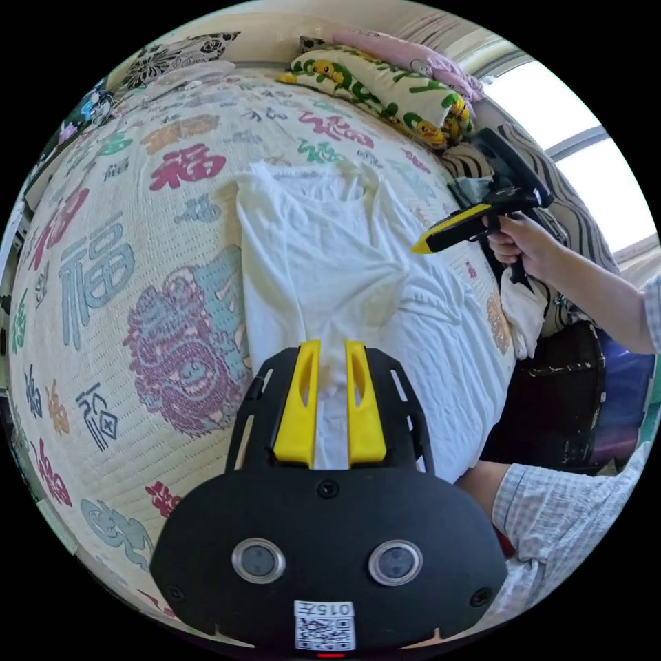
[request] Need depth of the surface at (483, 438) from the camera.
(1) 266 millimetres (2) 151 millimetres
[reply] 1
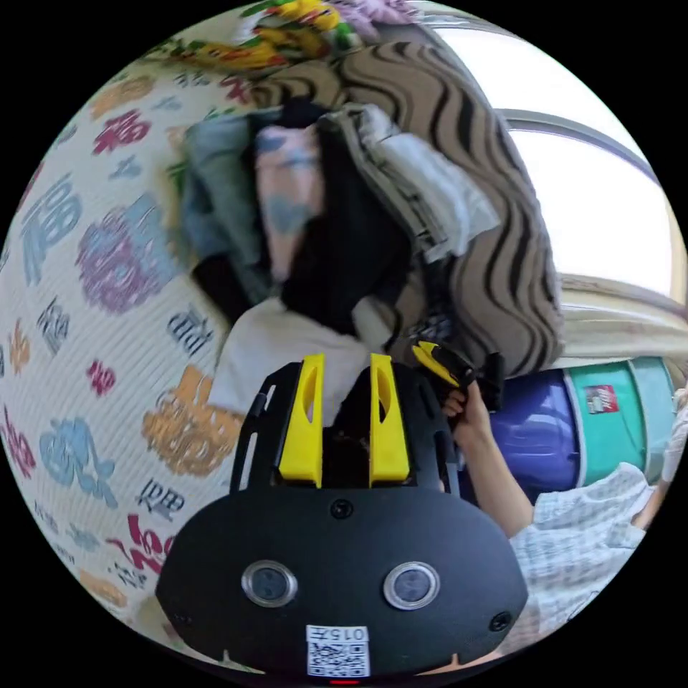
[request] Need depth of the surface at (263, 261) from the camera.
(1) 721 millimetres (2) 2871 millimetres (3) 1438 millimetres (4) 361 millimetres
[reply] 4
